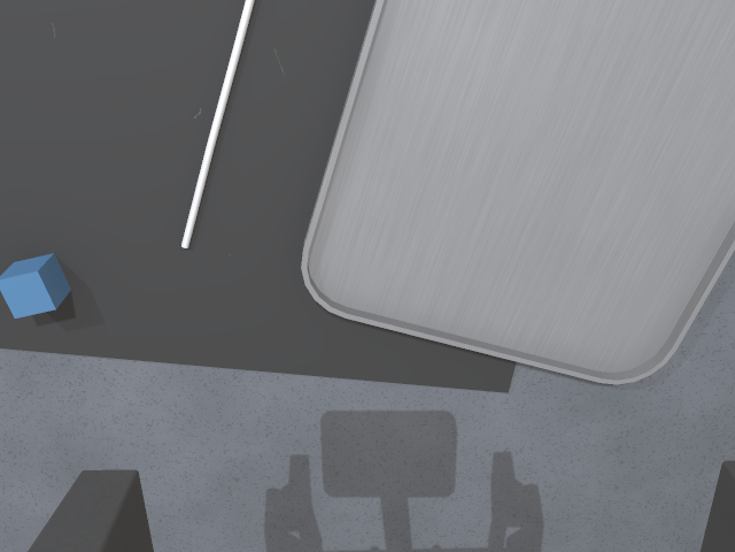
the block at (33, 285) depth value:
34.7cm
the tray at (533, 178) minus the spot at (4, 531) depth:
-9.5cm
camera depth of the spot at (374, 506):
45.2cm
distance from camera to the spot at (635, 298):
38.6cm
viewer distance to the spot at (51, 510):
44.2cm
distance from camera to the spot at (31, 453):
42.2cm
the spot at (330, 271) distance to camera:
37.2cm
